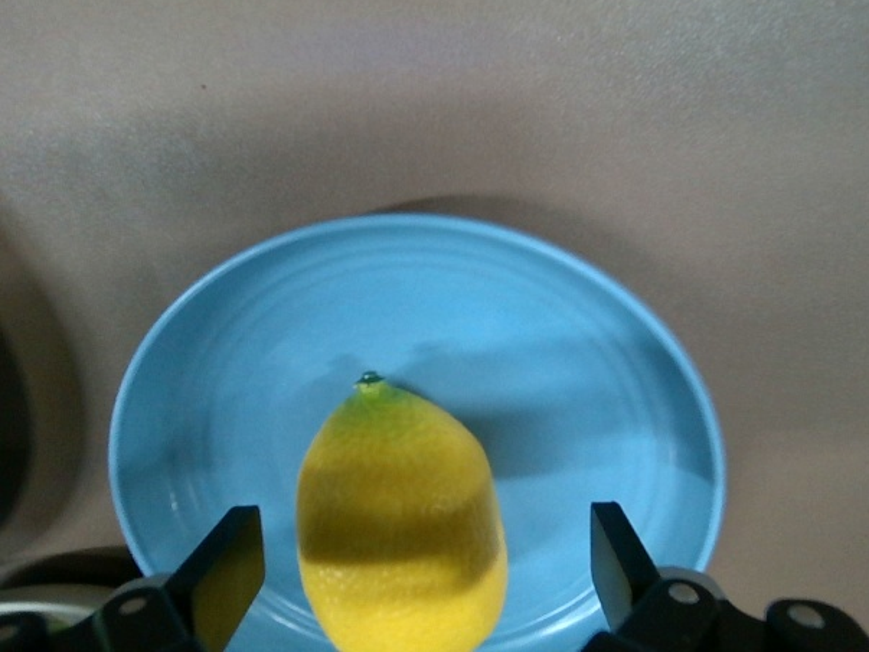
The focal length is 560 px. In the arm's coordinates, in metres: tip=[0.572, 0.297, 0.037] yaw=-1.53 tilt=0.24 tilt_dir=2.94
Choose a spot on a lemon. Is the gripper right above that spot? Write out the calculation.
Lemon: pixel (401, 514)
Going straight down, the gripper lands at: (428, 511)
Error right in the image ≈ -0.006 m
Error up in the image ≈ 0.009 m
Image right, in the arm's axes = (cos(yaw), sin(yaw)) = (cos(-1.53), sin(-1.53)) = (0.041, -0.999)
Image up, in the arm's axes = (-sin(yaw), cos(yaw)) = (0.999, 0.041)
Move = error right × image right + error up × image up = -0.006 × (0.041, -0.999) + 0.009 × (0.999, 0.041) = (0.009, 0.006) m
New position = tip + move = (0.572, 0.297) + (0.009, 0.006) = (0.581, 0.303) m
Distance to move = √(0.009² + 0.006²) = 0.011 m
Lined up (within 0.02 m)? 0.011 < 0.02, so yes
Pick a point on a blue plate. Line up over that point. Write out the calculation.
Blue plate: pixel (575, 320)
Going straight down, the gripper lands at: (428, 511)
Error right in the image ≈ 0.044 m
Error up in the image ≈ 0.049 m
Image right, in the arm's axes = (cos(yaw), sin(yaw)) = (cos(-1.53), sin(-1.53)) = (0.041, -0.999)
Image up, in the arm's axes = (-sin(yaw), cos(yaw)) = (0.999, 0.041)
Move = error right × image right + error up × image up = 0.044 × (0.041, -0.999) + 0.049 × (0.999, 0.041) = (0.051, -0.042) m
New position = tip + move = (0.572, 0.297) + (0.051, -0.042) = (0.623, 0.255) m
Distance to move = √(0.051² + (-0.042)²) = 0.066 m
Already lined up (within 0.02 m)? 0.066 ≥ 0.02, so no
